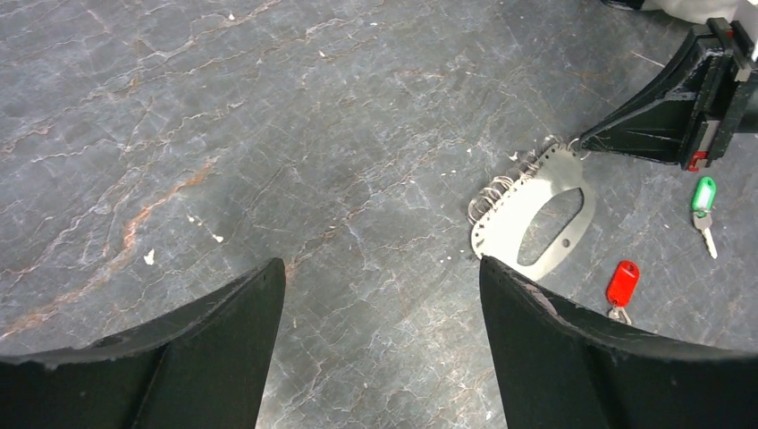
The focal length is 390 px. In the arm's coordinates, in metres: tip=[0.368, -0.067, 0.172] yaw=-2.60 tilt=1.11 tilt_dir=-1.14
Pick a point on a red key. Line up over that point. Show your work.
Red key: at (625, 279)
Spot straight below the gripper: (338, 283)
Offset right in the picture ≈ 0.272 m
Offset up in the picture ≈ 0.003 m
Picture right, in the arm's axes = (cos(yaw), sin(yaw)) = (cos(-2.60), sin(-2.60)) = (-0.857, -0.516)
Picture up, in the arm's axes = (-sin(yaw), cos(yaw)) = (0.516, -0.857)
Move = offset right * picture right + offset up * picture up = 0.272 * (-0.857, -0.516) + 0.003 * (0.516, -0.857) = (-0.232, -0.143) m
Goal = tip + move = (0.368, -0.067) + (-0.232, -0.143) = (0.136, -0.210) m
Distance to move = sqrt((-0.232)^2 + (-0.143)^2) = 0.273 m
Lined up before the move (within 0.02 m)? 0.273 >= 0.02, so no
